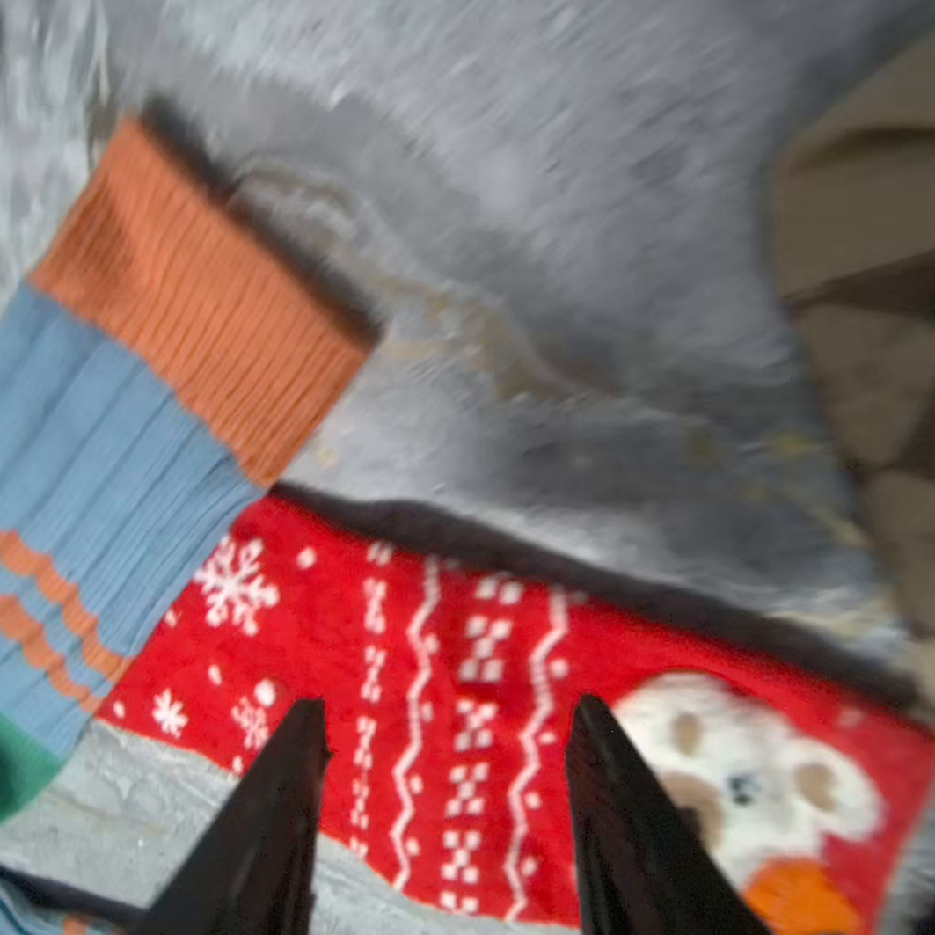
[INFO] fingertip plane to the red sock (millimetres): 29
[INFO] hand lateral shift for the red sock (millimetres): left 2
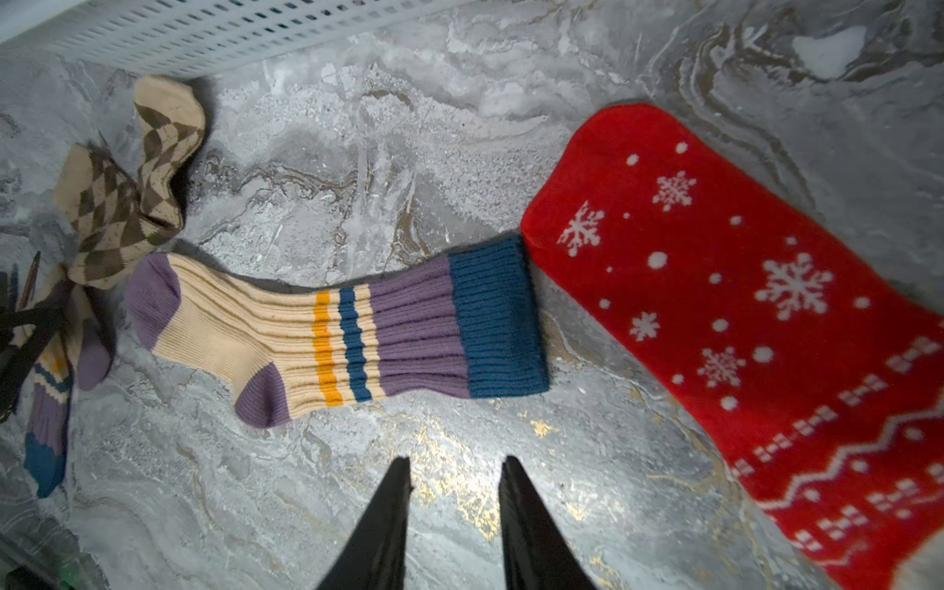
[INFO] fingertip plane to the tan-brown argyle sock (millimetres): 201
[INFO] hand lateral shift for the tan-brown argyle sock (millimetres): left 275
